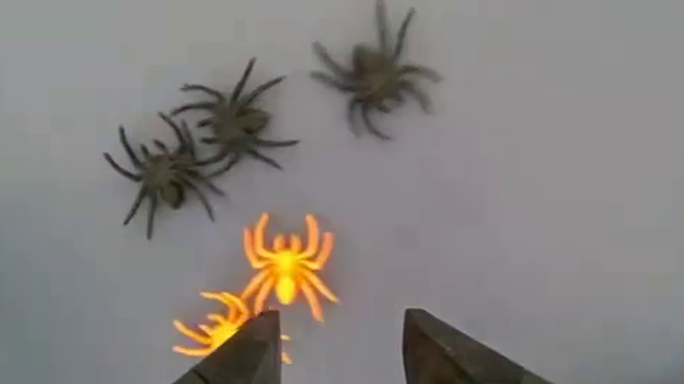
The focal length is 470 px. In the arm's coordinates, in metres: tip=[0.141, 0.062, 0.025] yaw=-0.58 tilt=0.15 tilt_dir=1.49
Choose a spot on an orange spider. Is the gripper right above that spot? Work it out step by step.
Orange spider: at (289, 266)
Spot straight below the gripper: (345, 291)
Gap right in the picture: about -0.016 m
Gap up in the picture: about 0.008 m
Picture right, in the arm's axes = (cos(yaw), sin(yaw)) = (cos(-0.58), sin(-0.58)) = (0.836, -0.548)
Picture up, in the arm's axes = (-sin(yaw), cos(yaw)) = (0.548, 0.836)
Move = gap right * picture right + gap up * picture up = -0.016 * (0.836, -0.548) + 0.008 * (0.548, 0.836) = (-0.009, 0.015) m
Goal = tip + move = (0.141, 0.062) + (-0.009, 0.015) = (0.132, 0.077) m
Length of the move = sqrt((-0.009)^2 + 0.015^2) = 0.017 m
Lined up (within 0.02 m)? 0.017 < 0.02, so yes
